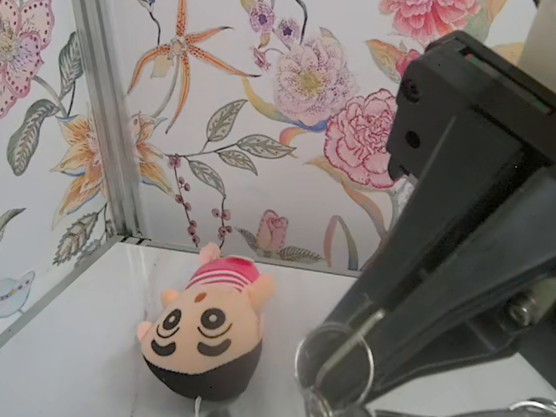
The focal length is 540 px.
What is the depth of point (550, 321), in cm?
16.4
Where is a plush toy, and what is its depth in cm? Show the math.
Position in the image: (202, 344)
Endpoints: (169, 387), (257, 269)
Apparent size = √((257 - 169)² + (387 - 269)²) = 147 px
Real size ≈ 14.3 cm
Depth = focal length × real size / apparent size = 540 × 14.3 / 147 = 52.5 cm
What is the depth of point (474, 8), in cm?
62.9
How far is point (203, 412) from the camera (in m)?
0.526
